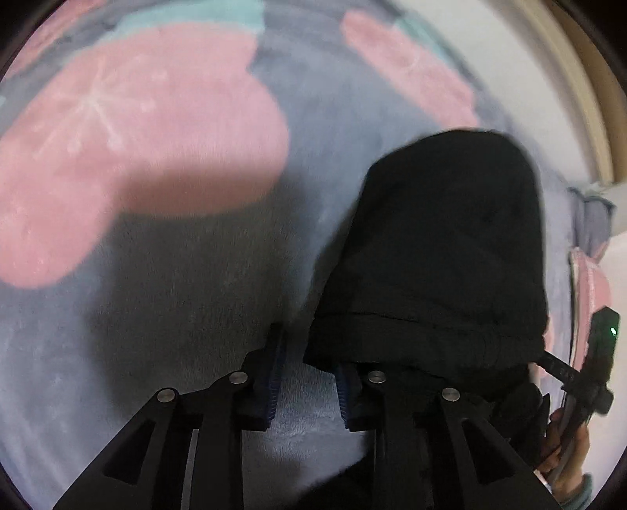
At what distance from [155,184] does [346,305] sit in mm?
92

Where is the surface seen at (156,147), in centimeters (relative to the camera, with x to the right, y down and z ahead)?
(-6.6, -5.2, 8.0)

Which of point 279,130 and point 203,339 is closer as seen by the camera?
point 203,339

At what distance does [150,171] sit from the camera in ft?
0.258

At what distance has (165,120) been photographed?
0.083 meters

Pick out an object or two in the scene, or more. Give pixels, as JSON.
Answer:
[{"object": "white wall", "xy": [509, 47]}, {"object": "pink pillow", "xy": [588, 290]}, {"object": "pale wooden headboard rail", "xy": [588, 98]}]

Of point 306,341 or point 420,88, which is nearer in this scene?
point 306,341

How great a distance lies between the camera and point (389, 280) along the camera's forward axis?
9.6cm

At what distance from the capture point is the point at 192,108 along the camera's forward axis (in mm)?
89

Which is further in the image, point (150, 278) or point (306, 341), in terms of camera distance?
point (306, 341)

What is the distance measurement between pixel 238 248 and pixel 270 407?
0.191 ft

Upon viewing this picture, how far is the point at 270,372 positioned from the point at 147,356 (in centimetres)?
4.6

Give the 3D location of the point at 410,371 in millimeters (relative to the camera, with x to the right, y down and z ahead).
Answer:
(44, 45, 91)

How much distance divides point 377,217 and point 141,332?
10.9cm

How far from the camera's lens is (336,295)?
9.9cm

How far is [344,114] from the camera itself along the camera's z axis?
0.123m

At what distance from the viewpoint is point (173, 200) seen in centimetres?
8.1

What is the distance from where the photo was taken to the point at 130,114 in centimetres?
7.6
